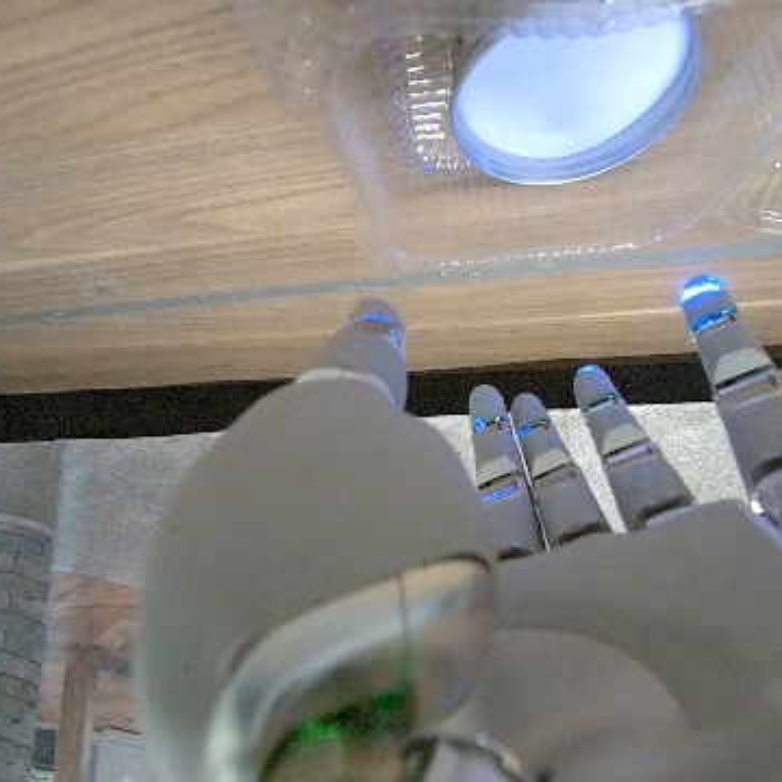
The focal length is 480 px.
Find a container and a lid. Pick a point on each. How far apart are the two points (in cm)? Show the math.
Container: at (333, 87), depth ≈ 19.0 cm
Lid: at (574, 96), depth ≈ 18.9 cm
Gap in the image plane ≈ 9.5 cm
Depth gap = 19.0 - 18.9 = 0.1 cm
Total distance = √(gap in the image plane² + depth gap²) = √(9.5² + 0.1²) = 9.5 cm
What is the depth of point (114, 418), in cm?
70.6
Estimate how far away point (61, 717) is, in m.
0.604
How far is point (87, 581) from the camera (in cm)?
62.3
